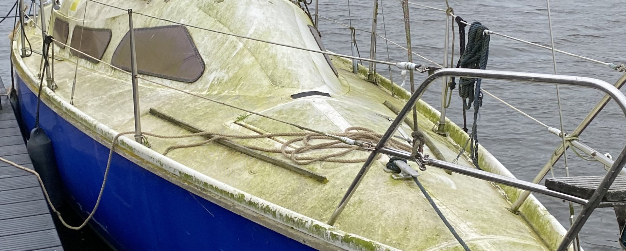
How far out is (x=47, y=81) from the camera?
595cm

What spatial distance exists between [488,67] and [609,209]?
4.87m

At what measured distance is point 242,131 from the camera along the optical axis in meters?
4.69

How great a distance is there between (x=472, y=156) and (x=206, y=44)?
2332mm

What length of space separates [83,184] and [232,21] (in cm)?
185

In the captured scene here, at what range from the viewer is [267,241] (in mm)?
3826

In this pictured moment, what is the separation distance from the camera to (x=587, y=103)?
419 inches

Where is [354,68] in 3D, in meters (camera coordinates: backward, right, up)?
(-7.22, 0.45, 0.62)

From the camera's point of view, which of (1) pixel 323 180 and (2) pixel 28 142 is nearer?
(1) pixel 323 180

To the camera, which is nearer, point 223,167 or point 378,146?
point 378,146

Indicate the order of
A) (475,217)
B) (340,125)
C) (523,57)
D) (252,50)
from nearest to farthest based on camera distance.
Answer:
(475,217), (340,125), (252,50), (523,57)

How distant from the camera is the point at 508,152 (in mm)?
9124

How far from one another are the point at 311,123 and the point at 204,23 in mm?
1626

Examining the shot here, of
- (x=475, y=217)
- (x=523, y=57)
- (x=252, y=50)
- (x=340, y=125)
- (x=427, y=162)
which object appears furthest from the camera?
(x=523, y=57)

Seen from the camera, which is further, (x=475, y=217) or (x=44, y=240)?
(x=44, y=240)

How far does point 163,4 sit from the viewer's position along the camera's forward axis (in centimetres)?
593

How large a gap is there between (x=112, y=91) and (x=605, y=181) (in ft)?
14.0

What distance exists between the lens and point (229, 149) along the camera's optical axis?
4540mm

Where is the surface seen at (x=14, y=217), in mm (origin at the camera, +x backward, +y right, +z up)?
(-5217, -2360, -725)

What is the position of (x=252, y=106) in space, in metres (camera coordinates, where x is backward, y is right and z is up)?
(-4.99, -0.46, 0.15)

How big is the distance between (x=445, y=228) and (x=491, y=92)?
8.55 meters

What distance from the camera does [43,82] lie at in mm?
6112

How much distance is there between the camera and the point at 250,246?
3951 mm
